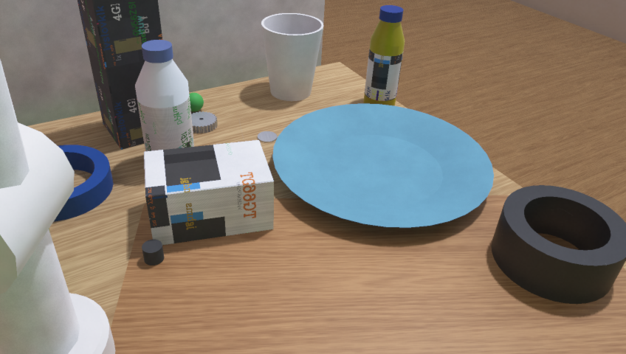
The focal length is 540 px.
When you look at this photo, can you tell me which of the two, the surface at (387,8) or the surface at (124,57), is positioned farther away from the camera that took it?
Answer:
surface at (387,8)
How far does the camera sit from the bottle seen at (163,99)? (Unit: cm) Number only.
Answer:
55.5
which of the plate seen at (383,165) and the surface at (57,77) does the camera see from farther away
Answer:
surface at (57,77)
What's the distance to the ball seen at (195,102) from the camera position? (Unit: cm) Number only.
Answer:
71.2
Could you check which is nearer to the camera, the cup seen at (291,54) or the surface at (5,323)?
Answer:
surface at (5,323)
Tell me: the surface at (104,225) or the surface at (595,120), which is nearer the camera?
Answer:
surface at (104,225)
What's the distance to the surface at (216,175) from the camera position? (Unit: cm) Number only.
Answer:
50.7
